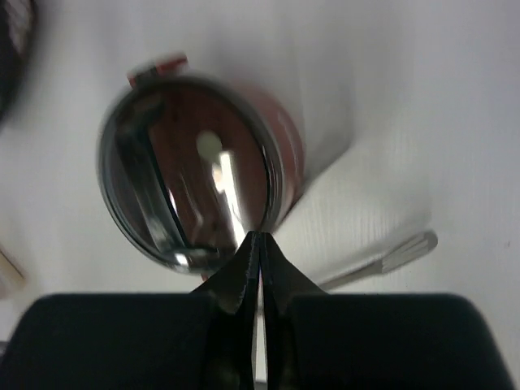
Edge to edge, the lid at (187, 175) spans 104 mm.
The depth of the lid at (187, 175) is 207 mm.
